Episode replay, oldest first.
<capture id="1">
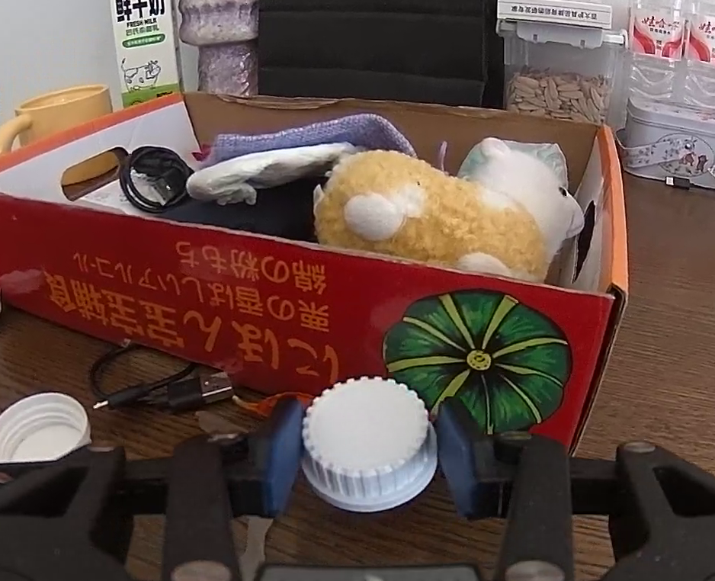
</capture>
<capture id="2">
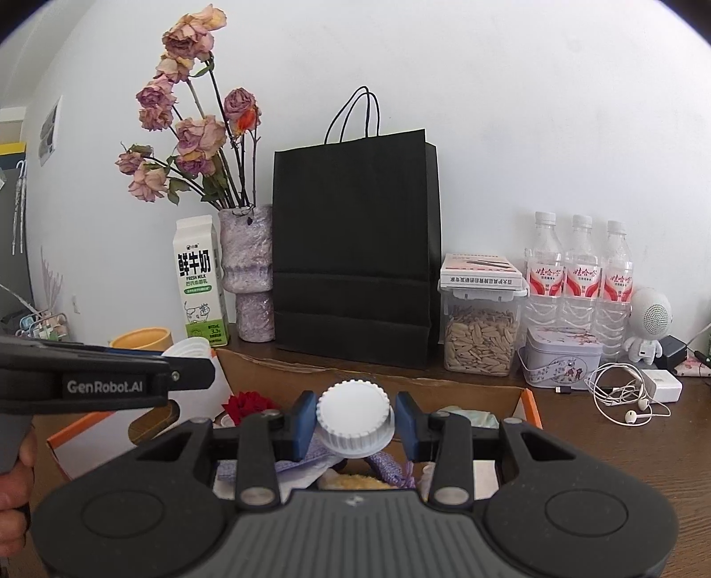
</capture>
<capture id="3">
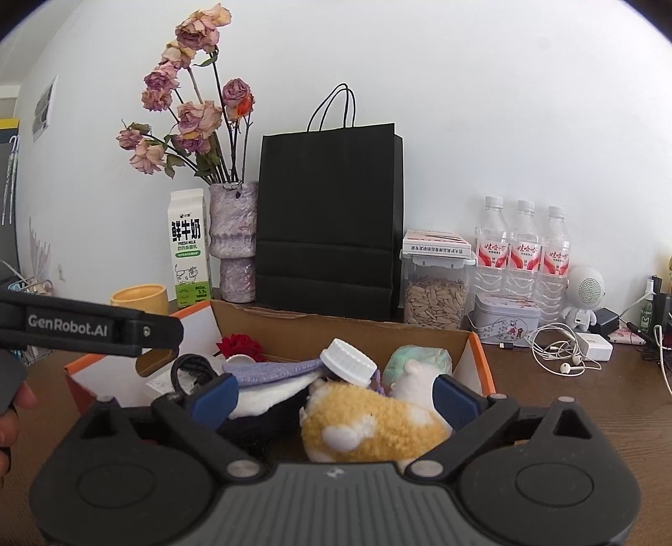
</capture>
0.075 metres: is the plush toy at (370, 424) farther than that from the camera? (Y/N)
Y

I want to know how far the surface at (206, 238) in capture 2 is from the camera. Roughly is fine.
roughly 0.51 metres

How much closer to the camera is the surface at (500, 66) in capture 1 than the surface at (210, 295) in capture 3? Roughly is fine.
0.08 metres

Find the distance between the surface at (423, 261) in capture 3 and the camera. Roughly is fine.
roughly 0.45 metres

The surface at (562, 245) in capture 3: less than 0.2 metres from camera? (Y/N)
N

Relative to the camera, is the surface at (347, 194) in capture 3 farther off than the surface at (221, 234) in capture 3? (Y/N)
N

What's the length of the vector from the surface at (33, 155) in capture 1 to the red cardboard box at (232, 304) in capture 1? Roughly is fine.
roughly 0.21 metres

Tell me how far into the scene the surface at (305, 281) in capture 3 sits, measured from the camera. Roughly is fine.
roughly 0.54 metres

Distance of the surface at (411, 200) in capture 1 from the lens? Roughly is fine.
roughly 0.22 metres

